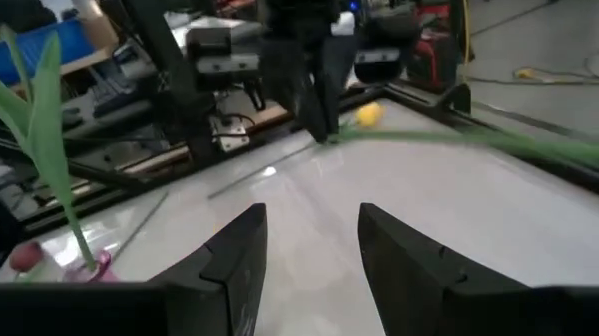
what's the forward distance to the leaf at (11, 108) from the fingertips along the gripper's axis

9.6 cm

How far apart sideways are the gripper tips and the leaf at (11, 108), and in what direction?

17.4 cm to the left

